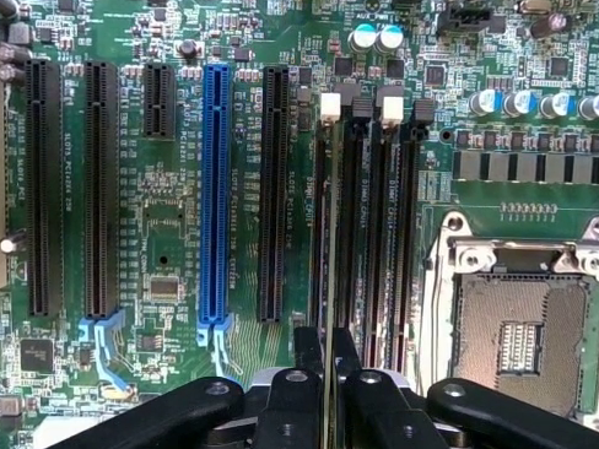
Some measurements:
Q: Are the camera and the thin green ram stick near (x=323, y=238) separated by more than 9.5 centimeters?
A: Yes
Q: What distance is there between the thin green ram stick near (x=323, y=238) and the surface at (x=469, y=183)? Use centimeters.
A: Approx. 5.8 centimeters
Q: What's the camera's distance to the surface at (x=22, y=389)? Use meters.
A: Approx. 0.181 meters
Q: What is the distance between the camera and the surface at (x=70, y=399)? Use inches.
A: Approx. 7.2 inches
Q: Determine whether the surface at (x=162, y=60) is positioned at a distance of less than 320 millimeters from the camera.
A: Yes
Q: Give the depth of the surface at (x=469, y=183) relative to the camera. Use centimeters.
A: Approx. 18.0 centimeters
